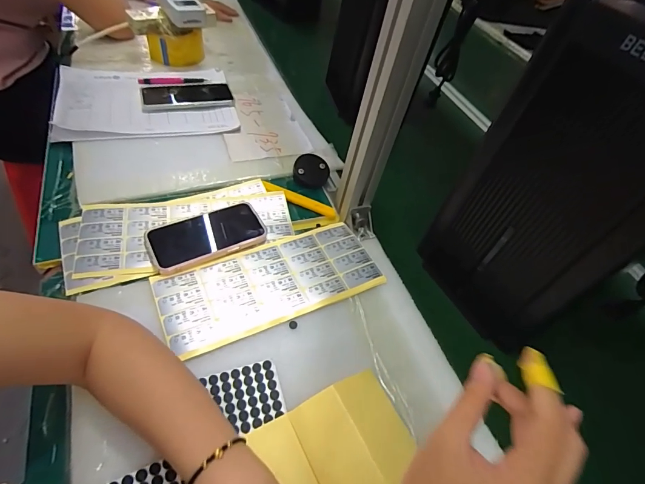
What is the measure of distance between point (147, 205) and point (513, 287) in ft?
1.604

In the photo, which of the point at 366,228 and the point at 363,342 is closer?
the point at 363,342

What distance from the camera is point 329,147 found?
0.658 metres

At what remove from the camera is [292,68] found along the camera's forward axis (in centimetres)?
103.7

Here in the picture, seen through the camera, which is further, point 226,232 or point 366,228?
point 366,228

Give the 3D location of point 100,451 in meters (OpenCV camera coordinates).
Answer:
(-0.202, 0.190, 0.337)

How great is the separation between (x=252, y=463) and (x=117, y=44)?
890 millimetres

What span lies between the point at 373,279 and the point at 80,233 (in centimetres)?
38.7

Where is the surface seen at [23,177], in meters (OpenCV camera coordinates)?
(-0.763, -0.165, 0.947)

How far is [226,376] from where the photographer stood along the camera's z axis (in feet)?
1.297

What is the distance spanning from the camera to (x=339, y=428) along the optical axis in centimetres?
36.5

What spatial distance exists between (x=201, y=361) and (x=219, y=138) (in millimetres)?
398

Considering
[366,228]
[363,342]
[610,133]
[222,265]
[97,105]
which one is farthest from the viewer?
[97,105]

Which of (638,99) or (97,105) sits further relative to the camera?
(97,105)

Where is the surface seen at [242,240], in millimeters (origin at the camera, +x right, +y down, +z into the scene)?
(-108, -2, 505)

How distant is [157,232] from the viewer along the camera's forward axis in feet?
1.611

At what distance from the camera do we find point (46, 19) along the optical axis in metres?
0.881

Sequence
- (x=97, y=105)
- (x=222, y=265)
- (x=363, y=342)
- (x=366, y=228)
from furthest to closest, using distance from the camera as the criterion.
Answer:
1. (x=97, y=105)
2. (x=366, y=228)
3. (x=222, y=265)
4. (x=363, y=342)

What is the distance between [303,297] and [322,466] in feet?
0.614

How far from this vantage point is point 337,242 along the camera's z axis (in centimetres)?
53.2

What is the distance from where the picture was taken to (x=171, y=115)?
2.179 feet

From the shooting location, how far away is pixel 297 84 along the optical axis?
103.4 cm

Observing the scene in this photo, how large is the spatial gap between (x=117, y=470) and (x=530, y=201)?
479 mm
